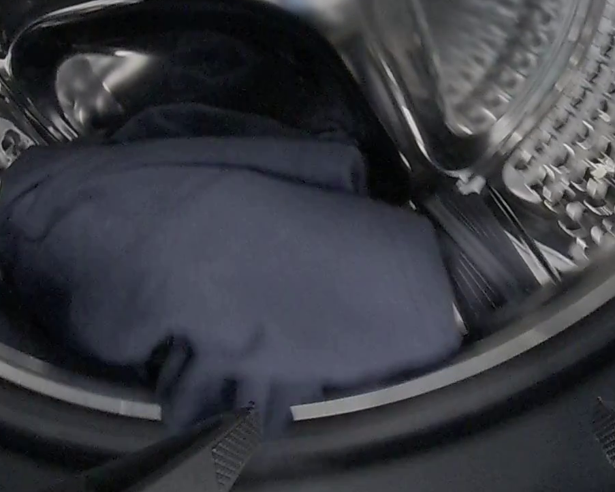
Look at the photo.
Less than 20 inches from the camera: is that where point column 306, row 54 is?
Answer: Yes
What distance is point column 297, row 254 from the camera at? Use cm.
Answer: That's 12.2 centimetres.
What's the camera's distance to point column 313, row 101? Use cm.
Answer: Point column 313, row 101 sits about 25.9 centimetres away.
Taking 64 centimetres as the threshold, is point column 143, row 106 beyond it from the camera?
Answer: No
